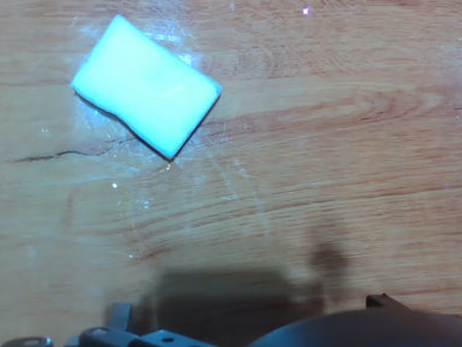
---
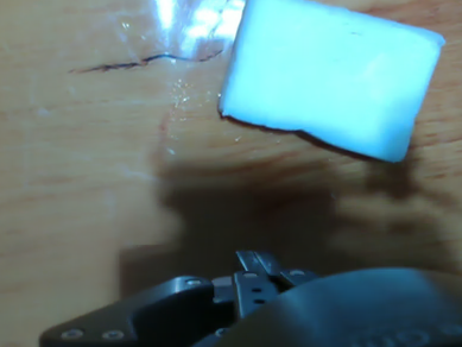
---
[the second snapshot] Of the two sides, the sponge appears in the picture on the right.
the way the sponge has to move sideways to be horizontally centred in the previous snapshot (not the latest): right.
